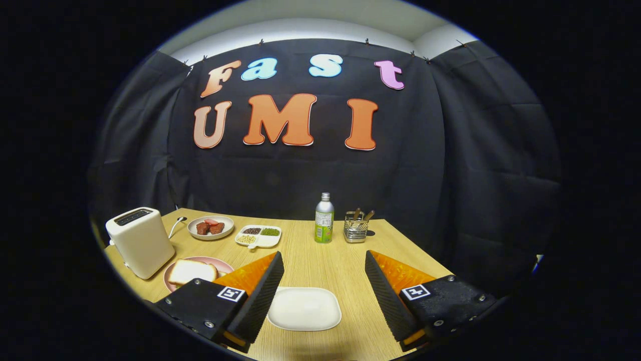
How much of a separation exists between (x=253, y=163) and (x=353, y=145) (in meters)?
0.527

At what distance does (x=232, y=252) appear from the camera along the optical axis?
1.399 ft

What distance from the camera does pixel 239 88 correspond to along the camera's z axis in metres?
0.692

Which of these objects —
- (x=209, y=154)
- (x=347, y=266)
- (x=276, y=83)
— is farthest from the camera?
(x=209, y=154)

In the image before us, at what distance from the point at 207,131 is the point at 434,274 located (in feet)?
4.257

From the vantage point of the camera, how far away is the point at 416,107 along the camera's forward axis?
0.714m

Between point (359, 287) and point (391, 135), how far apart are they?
2.548 ft

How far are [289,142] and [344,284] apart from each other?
2.358 feet

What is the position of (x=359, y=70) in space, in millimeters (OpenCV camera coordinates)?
(194, -748, 674)

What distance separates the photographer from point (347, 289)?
319mm

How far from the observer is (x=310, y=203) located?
2.760ft

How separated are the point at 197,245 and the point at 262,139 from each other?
638mm

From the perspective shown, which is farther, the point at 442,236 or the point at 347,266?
the point at 442,236

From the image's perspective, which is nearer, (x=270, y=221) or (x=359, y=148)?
(x=270, y=221)

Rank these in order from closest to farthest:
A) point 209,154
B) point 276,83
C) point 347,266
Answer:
point 347,266 < point 276,83 < point 209,154

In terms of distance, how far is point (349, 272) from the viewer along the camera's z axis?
1.281ft

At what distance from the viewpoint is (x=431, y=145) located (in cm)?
73.8

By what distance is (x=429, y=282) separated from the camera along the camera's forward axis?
6.5cm

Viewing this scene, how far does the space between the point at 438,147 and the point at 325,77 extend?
760 mm

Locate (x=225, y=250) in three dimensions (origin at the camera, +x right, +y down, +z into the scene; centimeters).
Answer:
(-32.9, 23.8, 43.0)

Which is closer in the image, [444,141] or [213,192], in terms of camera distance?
[444,141]

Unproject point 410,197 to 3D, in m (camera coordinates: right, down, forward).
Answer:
(0.462, 0.062, 0.804)

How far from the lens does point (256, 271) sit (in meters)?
0.100
